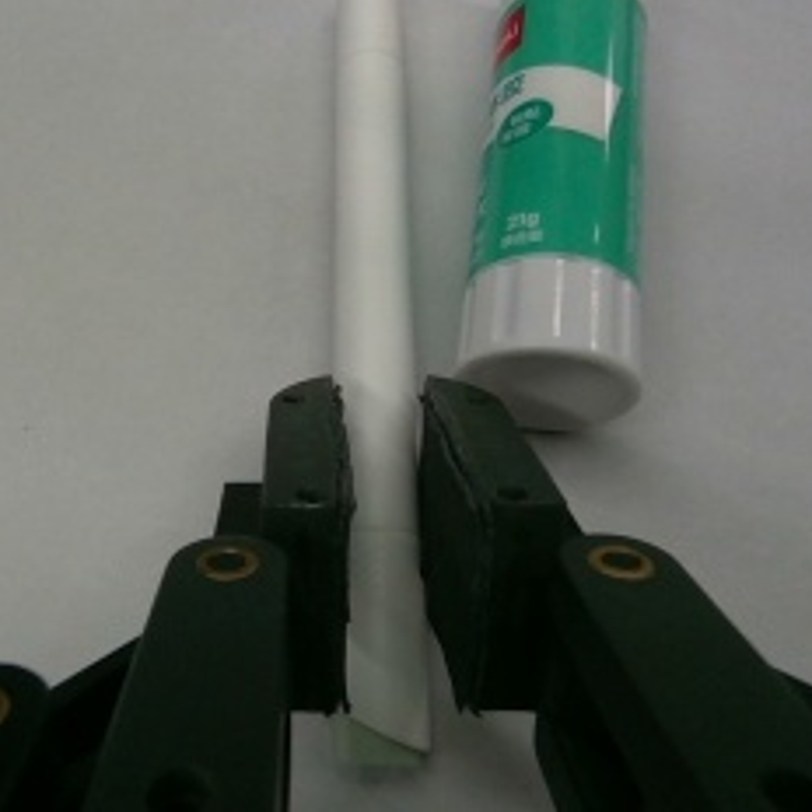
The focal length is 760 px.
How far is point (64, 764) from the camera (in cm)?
5.8
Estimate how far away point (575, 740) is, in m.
0.066
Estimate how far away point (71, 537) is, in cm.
11.5
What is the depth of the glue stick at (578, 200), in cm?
10.6
